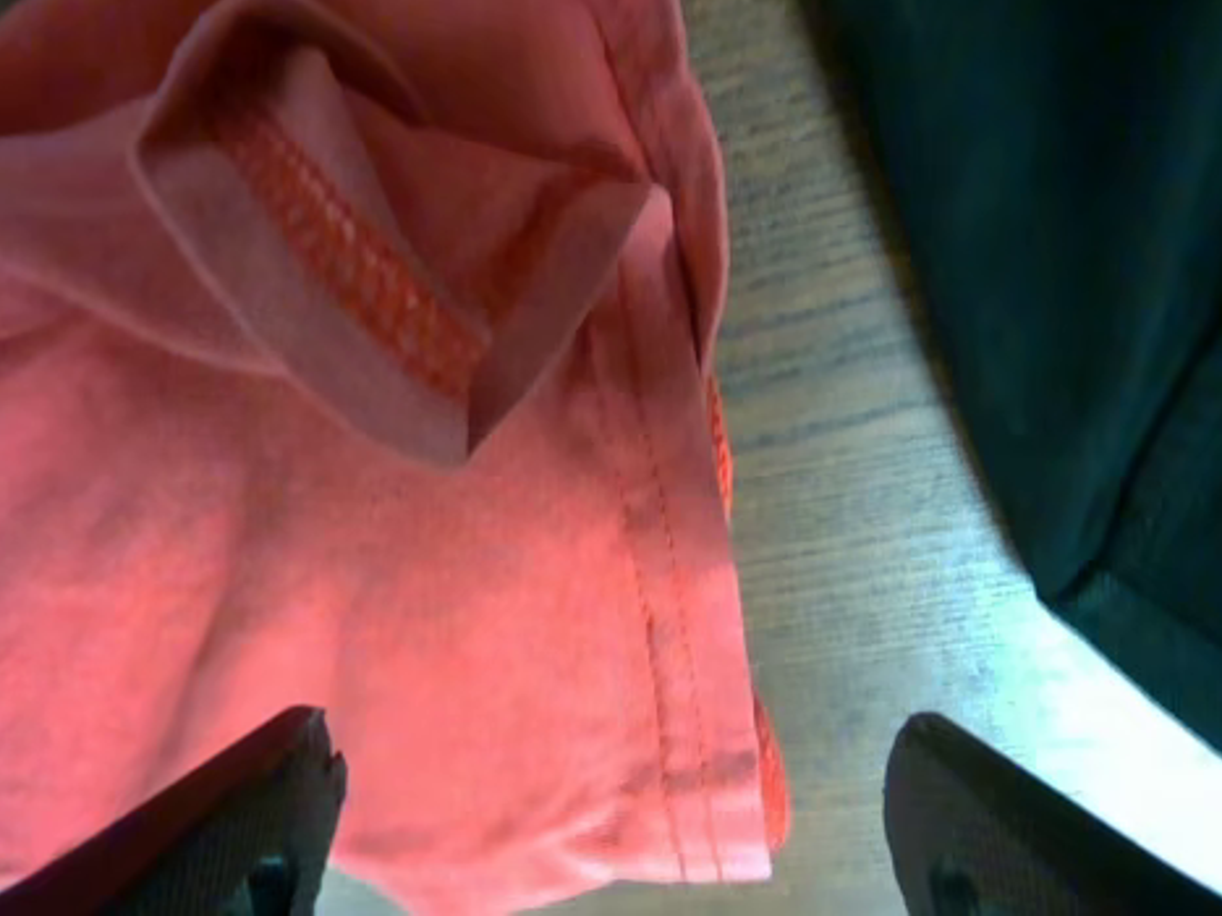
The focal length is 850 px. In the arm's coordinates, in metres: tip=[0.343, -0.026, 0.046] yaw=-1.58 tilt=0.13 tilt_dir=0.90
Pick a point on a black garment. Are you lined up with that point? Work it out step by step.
Black garment: at (1168, 140)
Where the gripper would land: (640, 559)
Gap right in the image ~ 0.065 m
Gap up in the image ~ 0.066 m
Image right, in the arm's axes = (cos(yaw), sin(yaw)) = (cos(-1.58), sin(-1.58)) = (-0.009, -1.000)
Image up, in the arm's axes = (-sin(yaw), cos(yaw)) = (1.000, -0.009)
Move = gap right * image right + gap up * image up = 0.065 * (-0.009, -1.000) + 0.066 * (1.000, -0.009) = (0.065, -0.066) m
New position = tip + move = (0.343, -0.026) + (0.065, -0.066) = (0.408, -0.092) m
Distance to move = sqrt(0.065**2 + (-0.066)**2) = 0.093 m
Lined up (within 0.02 m)? 0.093 >= 0.02, so no
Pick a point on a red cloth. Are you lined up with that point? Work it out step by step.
Red cloth: at (255, 265)
Where the gripper would land: (640, 559)
Gap right in the image ~ -0.043 m
Gap up in the image ~ 0.051 m
Image right, in the arm's axes = (cos(yaw), sin(yaw)) = (cos(-1.58), sin(-1.58)) = (-0.009, -1.000)
Image up, in the arm's axes = (-sin(yaw), cos(yaw)) = (1.000, -0.009)
Move = gap right * image right + gap up * image up = -0.043 * (-0.009, -1.000) + 0.051 * (1.000, -0.009) = (0.051, 0.043) m
New position = tip + move = (0.343, -0.026) + (0.051, 0.043) = (0.394, 0.017) m
Distance to move = sqrt(0.051**2 + 0.043**2) = 0.067 m
Lined up (within 0.02 m)? 0.067 >= 0.02, so no
